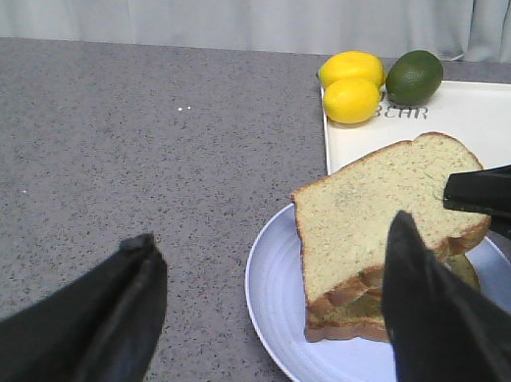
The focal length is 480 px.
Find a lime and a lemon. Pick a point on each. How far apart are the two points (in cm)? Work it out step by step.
Lime: at (416, 74), depth ≈ 61.5 cm
Lemon: at (353, 97), depth ≈ 58.0 cm
Difference in the image plane ≈ 9.1 cm
Depth difference = 61.5 - 58.0 = 3.5 cm
Distance = √(difference in the image plane² + depth difference²) = √(9.1² + 3.5²) = 9.7 cm
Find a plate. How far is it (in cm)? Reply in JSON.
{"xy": [348, 375], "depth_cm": 35.6}
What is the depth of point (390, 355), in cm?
37.0
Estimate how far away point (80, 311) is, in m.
0.076
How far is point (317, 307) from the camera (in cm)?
34.8
